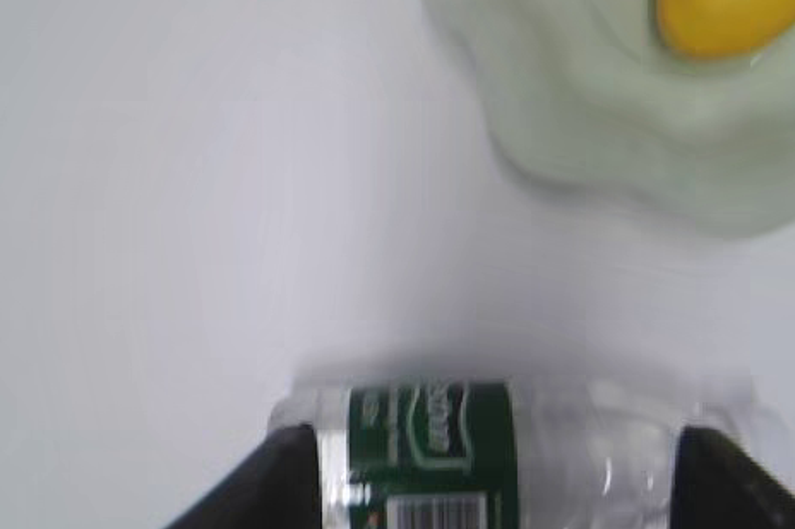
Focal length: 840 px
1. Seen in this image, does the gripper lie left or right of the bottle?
left
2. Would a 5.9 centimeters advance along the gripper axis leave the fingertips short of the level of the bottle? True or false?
true
